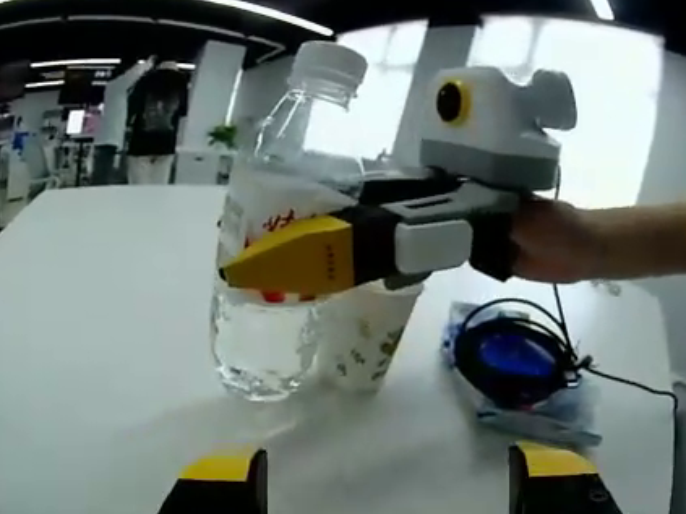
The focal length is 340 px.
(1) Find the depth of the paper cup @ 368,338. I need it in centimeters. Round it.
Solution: 21
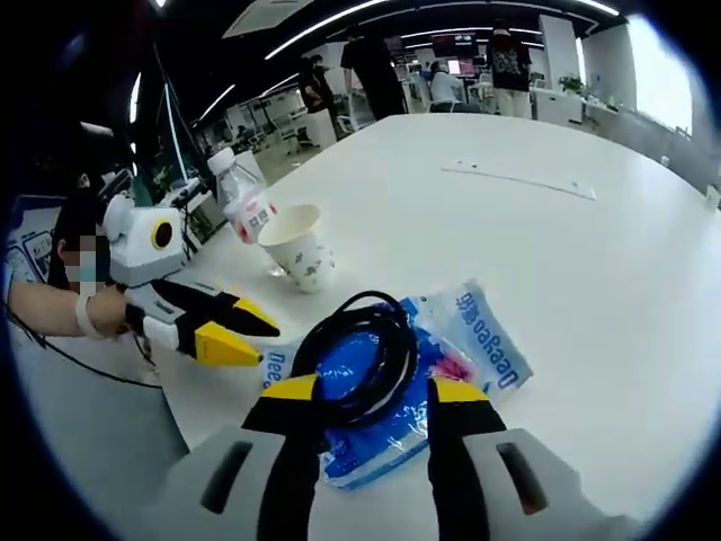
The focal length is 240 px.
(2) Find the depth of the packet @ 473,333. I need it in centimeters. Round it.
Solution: 17
